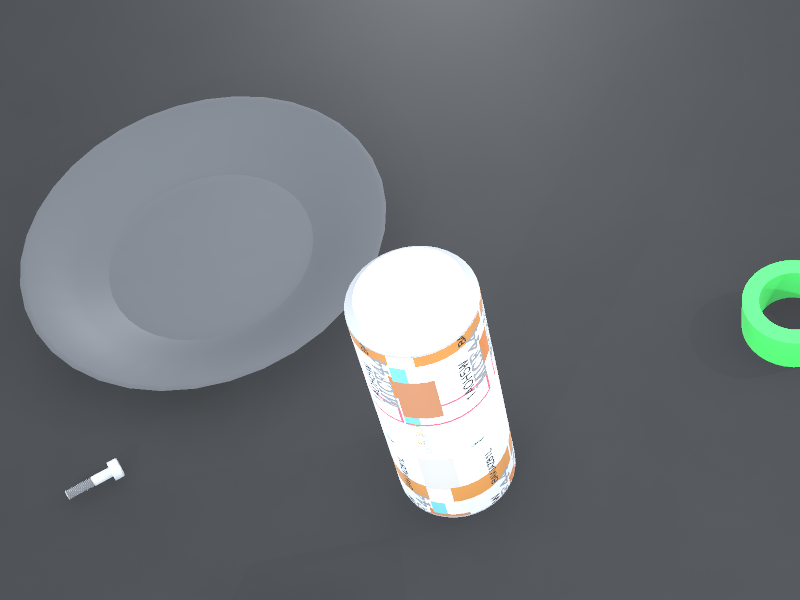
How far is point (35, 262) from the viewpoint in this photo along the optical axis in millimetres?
765

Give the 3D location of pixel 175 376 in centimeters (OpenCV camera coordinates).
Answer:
(-10.7, 3.7, 70.7)

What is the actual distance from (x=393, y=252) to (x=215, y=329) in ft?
0.61

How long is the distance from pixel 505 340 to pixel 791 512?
0.16 meters

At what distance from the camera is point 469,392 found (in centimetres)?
58.3

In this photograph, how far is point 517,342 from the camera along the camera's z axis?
0.71m

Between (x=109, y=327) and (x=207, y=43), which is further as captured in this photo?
(x=207, y=43)

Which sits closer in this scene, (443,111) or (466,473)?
(466,473)

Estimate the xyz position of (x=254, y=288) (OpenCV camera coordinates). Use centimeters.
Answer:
(-7.4, -0.6, 75.0)

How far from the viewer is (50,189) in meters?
0.82

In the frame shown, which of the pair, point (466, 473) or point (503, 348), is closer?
point (466, 473)

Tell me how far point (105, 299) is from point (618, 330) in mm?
262

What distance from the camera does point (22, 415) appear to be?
732 mm

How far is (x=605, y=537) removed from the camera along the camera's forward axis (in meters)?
0.64

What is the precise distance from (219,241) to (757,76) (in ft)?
0.97

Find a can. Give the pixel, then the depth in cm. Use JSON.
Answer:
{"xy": [433, 378], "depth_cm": 56.5}

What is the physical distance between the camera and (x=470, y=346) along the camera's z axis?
56.5cm

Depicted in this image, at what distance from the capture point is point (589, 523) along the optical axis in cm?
64.3
